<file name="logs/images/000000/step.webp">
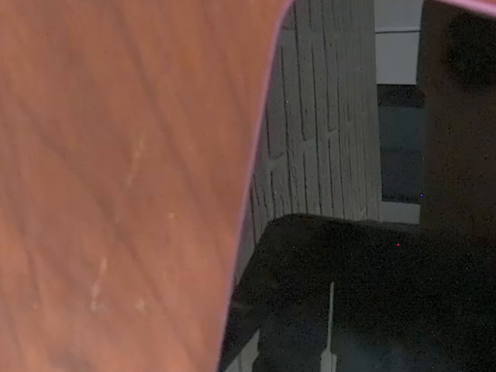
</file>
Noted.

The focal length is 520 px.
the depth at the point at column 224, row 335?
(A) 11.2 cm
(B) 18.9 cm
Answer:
(A)
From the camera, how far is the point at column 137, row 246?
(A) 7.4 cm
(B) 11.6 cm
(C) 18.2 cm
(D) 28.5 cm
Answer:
(B)
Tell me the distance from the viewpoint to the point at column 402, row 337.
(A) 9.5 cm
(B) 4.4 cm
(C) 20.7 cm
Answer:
(A)
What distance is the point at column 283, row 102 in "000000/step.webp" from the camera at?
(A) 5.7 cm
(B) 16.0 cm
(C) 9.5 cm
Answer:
(C)
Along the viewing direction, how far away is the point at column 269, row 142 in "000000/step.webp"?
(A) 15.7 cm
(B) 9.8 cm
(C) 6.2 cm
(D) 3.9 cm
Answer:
(B)
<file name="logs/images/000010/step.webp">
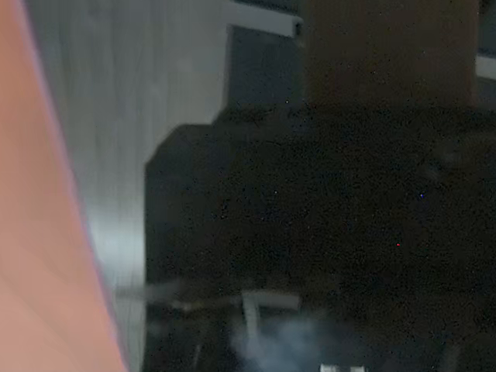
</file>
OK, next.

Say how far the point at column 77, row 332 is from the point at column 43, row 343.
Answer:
0.7 cm
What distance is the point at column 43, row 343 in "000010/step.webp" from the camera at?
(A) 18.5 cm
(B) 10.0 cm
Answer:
(B)
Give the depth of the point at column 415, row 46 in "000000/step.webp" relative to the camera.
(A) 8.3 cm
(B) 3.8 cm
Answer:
(A)
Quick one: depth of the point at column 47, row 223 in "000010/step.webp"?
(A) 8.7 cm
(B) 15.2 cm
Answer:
(A)
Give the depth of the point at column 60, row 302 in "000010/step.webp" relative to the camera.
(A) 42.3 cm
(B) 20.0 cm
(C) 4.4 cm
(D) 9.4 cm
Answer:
(D)
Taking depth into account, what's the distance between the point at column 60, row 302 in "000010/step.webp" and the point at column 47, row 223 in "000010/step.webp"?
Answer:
1.4 cm
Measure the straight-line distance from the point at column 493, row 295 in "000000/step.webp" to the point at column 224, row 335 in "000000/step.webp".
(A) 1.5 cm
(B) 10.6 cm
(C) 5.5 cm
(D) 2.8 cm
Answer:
(C)
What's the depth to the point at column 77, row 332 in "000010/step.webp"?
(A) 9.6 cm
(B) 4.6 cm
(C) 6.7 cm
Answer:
(A)
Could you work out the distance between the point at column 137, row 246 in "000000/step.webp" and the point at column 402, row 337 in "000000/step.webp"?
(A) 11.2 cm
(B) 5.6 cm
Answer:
(B)
